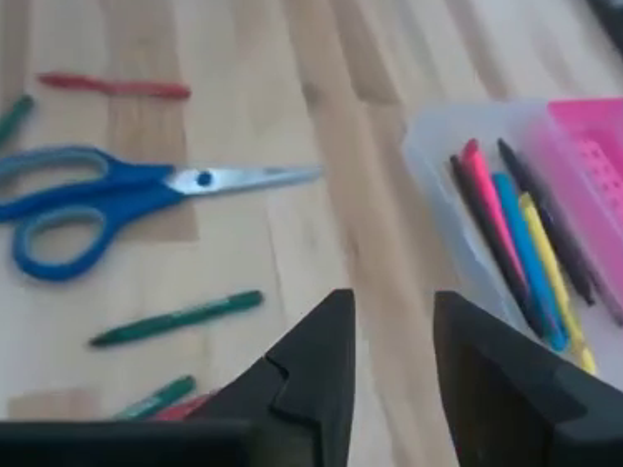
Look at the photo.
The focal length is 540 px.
**Question:** The point at (x=243, y=103) or the point at (x=34, y=198): which one is nearer the camera? Reply in plain English.
**Answer:** Comparing the point at (x=243, y=103) and the point at (x=34, y=198), the smaller distance from the camera belongs to the point at (x=34, y=198).

**Question:** Estimate how far from the lens the point at (x=65, y=42) is. Reply in plain English.
**Answer:** The camera sees the point at (x=65, y=42) at a depth of 0.349 metres.

**Question:** Depth reading at the point at (x=256, y=314)? Reply in plain English.
**Answer:** The point at (x=256, y=314) lies at roughly 0.299 metres from the camera.

**Question:** Depth of the point at (x=607, y=181) from the viewer? Reply in plain English.
**Answer:** The point at (x=607, y=181) appears at a camera distance of 0.447 metres.

**Question:** Please give distance of the point at (x=255, y=120) from the point at (x=607, y=181). Reply in plain English.
**Answer:** The 3D distance between the point at (x=255, y=120) and the point at (x=607, y=181) comes to 0.305 metres.

**Question:** Is the point at (x=255, y=120) nearer to the camera than the point at (x=379, y=88), or the other way round? Reply in plain English.
**Answer:** Between the point at (x=379, y=88) and the point at (x=255, y=120), the one that comes first in depth is the point at (x=255, y=120).

